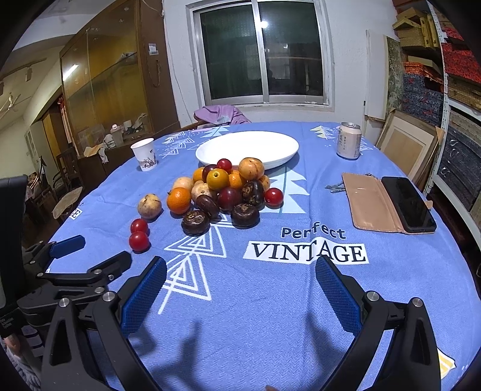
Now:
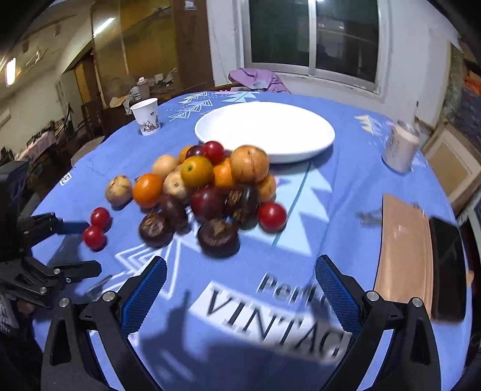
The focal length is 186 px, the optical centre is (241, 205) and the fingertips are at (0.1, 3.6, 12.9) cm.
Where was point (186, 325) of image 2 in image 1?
[247, 265]
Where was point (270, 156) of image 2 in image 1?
[262, 163]
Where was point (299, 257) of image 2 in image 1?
[298, 215]
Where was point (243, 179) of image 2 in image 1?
[249, 178]
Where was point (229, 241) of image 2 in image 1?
[254, 212]
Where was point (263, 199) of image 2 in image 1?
[264, 190]
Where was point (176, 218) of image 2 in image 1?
[213, 209]
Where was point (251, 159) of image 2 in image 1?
[253, 164]
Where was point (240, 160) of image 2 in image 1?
[246, 166]
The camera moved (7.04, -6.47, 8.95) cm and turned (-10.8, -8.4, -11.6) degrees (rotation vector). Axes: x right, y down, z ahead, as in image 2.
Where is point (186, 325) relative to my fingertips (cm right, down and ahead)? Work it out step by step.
In image 1: (247, 265)
Lens distortion: too large to triangulate
Estimated depth ≈ 12.7 cm
Right of the camera ≈ -4.6 cm
Down from the camera ≈ 10.1 cm
From the fingertips = (right, down, depth) - fingertips = (-4.6, 10.1, 12.7) - (0.1, 3.6, 12.9) = (-4.7, 6.5, -0.2) cm
Between the fingers? no
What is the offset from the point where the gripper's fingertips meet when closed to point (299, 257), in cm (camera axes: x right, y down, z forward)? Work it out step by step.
In image 1: (298, 215)
Lens distortion: small
With the camera's turn undone = (298, 215) rotated by (10.8, 8.4, 11.6) degrees = (330, 194)
Parallax in y = 194 - 257 = -63 px
Pixels from centre = 194 - 205 = -11 px
Depth = (focal length * move down - pixels from centre * move ahead) / parallax = (186 * (-6.47) - (-11) * 8.95) / (-63) = (-1203.42 - (-98.45)) / (-63) = -1104.97 / (-63) = 17.5 cm
Right of the camera ≈ 5.8 cm
Down from the camera ≈ 5.3 cm
From the fingertips = (right, down, depth) - fingertips = (5.8, 5.3, 17.5) - (0.1, 3.6, 12.9) = (5.7, 1.7, 4.6) cm
Between the fingers? no
